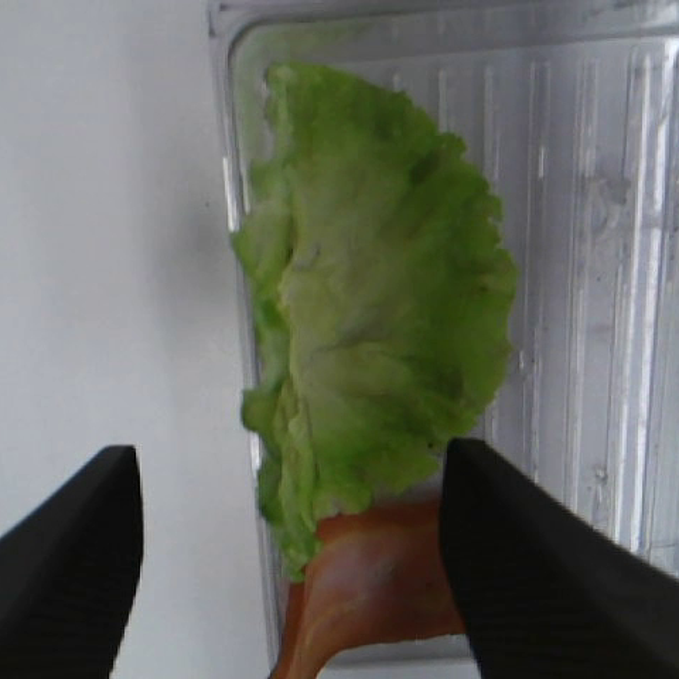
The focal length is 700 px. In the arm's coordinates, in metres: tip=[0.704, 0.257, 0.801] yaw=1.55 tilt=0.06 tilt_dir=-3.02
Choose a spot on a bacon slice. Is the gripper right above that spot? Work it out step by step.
Bacon slice: pixel (376, 587)
Spot straight below the gripper: (285, 363)
Gap right in the image ≈ 0.028 m
Gap up in the image ≈ -0.069 m
Image right, in the arm's axes = (cos(yaw), sin(yaw)) = (cos(1.55), sin(1.55)) = (0.021, 1.000)
Image up, in the arm's axes = (-sin(yaw), cos(yaw)) = (-1.000, 0.021)
Move = gap right · image right + gap up · image up = 0.028 · (0.021, 1.000) + (-0.069) · (-1.000, 0.021) = (0.070, 0.027) m
New position = tip + move = (0.704, 0.257) + (0.070, 0.027) = (0.774, 0.284) m
Distance to move = √(0.070² + 0.027²) = 0.075 m
Lined up (within 0.02 m)? 0.075 ≥ 0.02, so no
